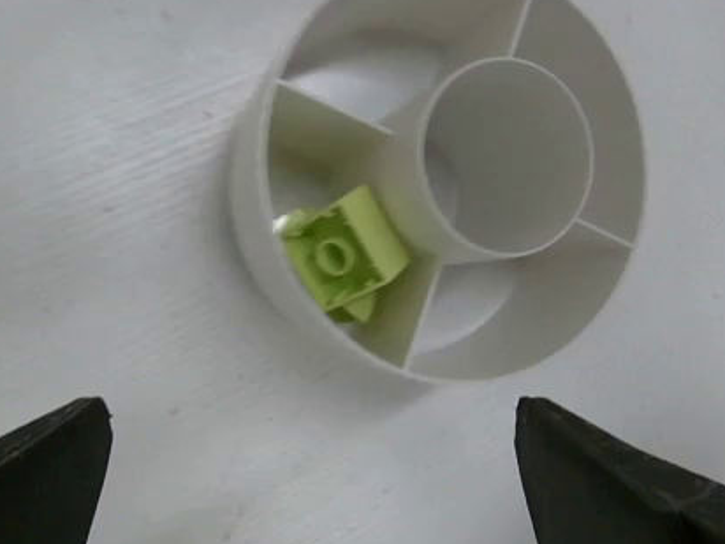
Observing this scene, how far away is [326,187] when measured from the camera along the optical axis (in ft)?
0.96

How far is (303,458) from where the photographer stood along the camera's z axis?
0.32 metres

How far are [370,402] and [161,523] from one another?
11.0cm

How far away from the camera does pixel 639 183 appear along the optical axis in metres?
0.27

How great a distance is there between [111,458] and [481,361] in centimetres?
16.2

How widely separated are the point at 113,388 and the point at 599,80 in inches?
9.06

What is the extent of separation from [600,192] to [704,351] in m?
0.17

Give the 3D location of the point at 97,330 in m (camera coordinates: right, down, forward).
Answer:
(-0.112, 0.025, 0.286)

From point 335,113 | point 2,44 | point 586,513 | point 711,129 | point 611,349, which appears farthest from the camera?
point 711,129

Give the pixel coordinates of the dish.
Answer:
(338,90)

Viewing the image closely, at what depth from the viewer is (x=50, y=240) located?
281 mm

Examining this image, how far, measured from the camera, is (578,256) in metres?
0.28

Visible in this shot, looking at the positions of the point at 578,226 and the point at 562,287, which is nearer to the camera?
the point at 578,226

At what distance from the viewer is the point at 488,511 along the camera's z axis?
0.35 meters

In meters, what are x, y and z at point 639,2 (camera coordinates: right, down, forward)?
(0.146, -0.141, 0.381)

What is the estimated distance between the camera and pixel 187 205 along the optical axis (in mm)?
300

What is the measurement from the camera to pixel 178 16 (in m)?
0.30

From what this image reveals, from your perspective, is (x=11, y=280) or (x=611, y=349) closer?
(x=11, y=280)
